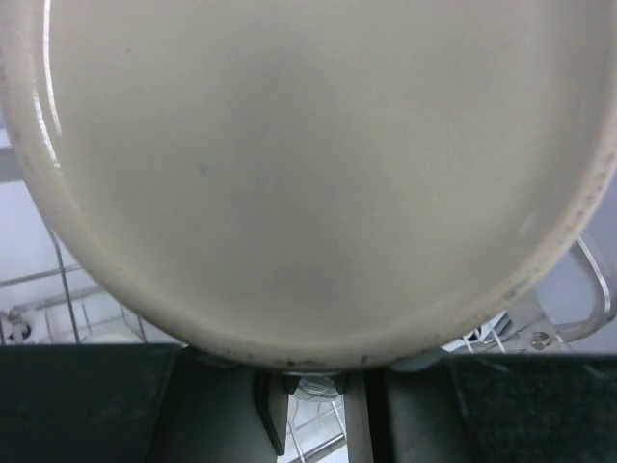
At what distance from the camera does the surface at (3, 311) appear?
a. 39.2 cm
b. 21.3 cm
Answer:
a
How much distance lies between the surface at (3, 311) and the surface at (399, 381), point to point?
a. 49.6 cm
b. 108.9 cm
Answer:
a
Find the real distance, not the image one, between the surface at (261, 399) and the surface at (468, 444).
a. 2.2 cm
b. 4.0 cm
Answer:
a
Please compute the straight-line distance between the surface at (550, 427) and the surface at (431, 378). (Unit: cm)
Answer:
0.9 cm
